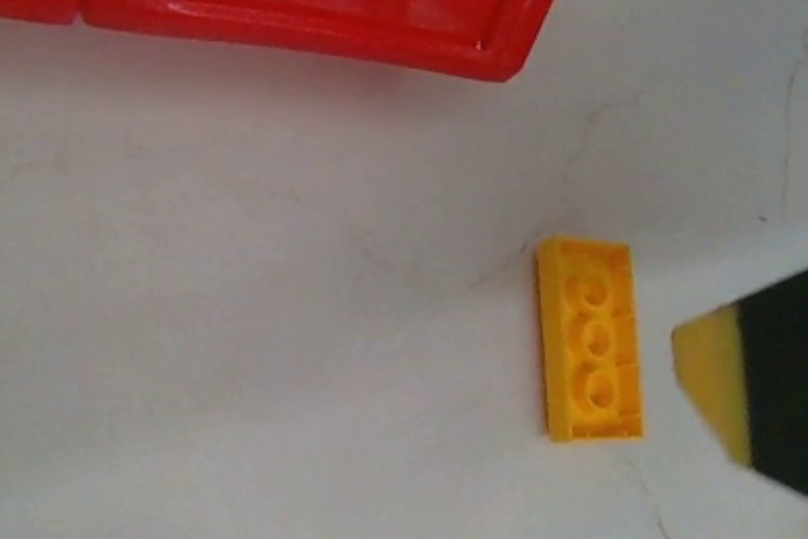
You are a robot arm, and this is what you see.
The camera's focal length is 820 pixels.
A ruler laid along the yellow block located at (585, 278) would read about 6.3 cm.
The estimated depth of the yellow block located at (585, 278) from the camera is 26.1 cm.
